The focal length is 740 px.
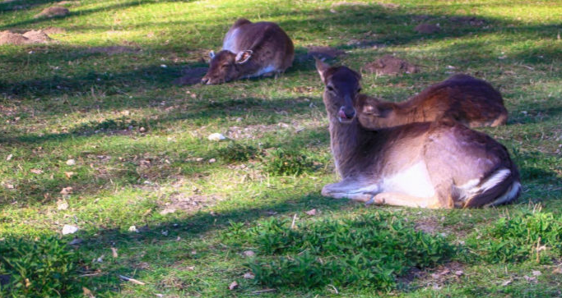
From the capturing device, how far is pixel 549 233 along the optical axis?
4.93 metres

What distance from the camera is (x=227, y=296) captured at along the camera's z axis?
449 cm

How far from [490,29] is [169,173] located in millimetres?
7982

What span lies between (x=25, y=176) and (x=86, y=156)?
727 mm

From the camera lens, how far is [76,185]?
6.66 m

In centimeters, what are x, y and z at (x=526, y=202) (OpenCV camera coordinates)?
(201, 44, 598)

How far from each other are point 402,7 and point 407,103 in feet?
23.1

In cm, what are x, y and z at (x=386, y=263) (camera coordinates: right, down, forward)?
(66, 72, 465)

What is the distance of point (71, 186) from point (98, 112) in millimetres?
2510

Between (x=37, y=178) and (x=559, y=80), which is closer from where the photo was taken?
(x=37, y=178)

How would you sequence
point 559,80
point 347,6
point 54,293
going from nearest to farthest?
point 54,293 → point 559,80 → point 347,6

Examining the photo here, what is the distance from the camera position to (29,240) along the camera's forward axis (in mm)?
4954

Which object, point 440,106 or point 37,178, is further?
point 440,106

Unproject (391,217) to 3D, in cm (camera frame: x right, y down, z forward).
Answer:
(85, 53, 567)

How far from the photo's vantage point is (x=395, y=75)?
10.4m

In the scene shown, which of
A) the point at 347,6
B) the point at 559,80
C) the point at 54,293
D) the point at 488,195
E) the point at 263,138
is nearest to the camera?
the point at 54,293

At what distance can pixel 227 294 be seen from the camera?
4.52 metres

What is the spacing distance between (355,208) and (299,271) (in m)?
1.57

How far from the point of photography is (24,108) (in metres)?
9.07

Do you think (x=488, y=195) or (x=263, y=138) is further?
(x=263, y=138)

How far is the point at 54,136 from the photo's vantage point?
26.4 ft

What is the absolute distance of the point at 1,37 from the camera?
1226 cm

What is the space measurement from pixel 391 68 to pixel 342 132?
4045 millimetres
